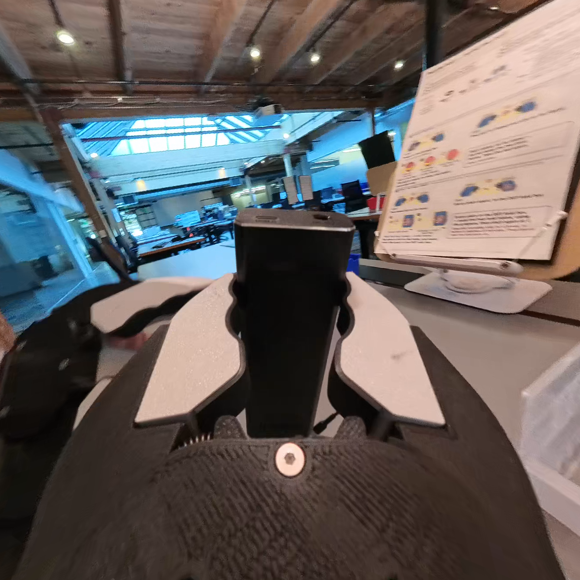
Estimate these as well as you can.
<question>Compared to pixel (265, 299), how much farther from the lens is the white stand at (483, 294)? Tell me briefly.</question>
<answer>My estimate is 380 millimeters.</answer>
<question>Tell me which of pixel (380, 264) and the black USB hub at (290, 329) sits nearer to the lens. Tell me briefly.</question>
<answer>That's the black USB hub at (290, 329).</answer>
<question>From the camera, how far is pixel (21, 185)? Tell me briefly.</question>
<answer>4438 millimeters.</answer>
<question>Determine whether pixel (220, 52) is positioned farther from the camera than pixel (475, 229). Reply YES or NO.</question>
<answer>YES.</answer>
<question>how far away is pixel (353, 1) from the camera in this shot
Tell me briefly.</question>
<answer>The camera is 3572 millimeters from pixel (353, 1).</answer>
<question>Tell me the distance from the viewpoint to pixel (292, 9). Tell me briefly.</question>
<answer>Roughly 3520 millimeters.</answer>
